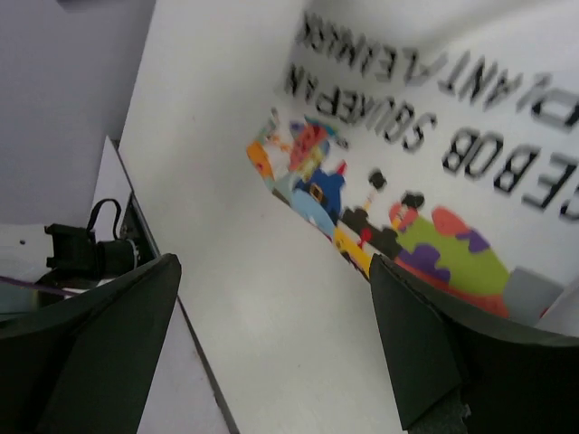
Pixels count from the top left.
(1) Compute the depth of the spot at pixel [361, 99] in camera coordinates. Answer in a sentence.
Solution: The photo places the spot at pixel [361, 99] at a depth of 23.1 centimetres.
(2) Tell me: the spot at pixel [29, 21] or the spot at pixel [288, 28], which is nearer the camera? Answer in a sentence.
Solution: From the camera's viewpoint, the closer of the spot at pixel [29, 21] and the spot at pixel [288, 28] is the spot at pixel [288, 28].
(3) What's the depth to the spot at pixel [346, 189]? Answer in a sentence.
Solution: In this image, the depth of the spot at pixel [346, 189] is roughly 22.3 centimetres.
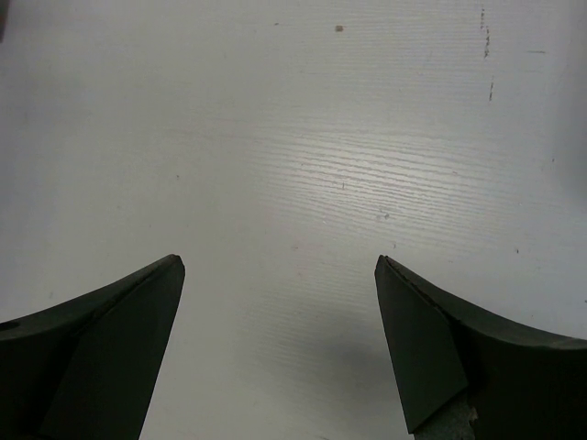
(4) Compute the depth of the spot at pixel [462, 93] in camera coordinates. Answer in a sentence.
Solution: The photo places the spot at pixel [462, 93] at a depth of 25.9 centimetres.
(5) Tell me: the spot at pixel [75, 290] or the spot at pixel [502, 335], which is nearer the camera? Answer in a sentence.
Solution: From the camera's viewpoint, the closer of the spot at pixel [75, 290] and the spot at pixel [502, 335] is the spot at pixel [502, 335].
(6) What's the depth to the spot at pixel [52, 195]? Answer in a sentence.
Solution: In this image, the depth of the spot at pixel [52, 195] is roughly 36.8 centimetres.
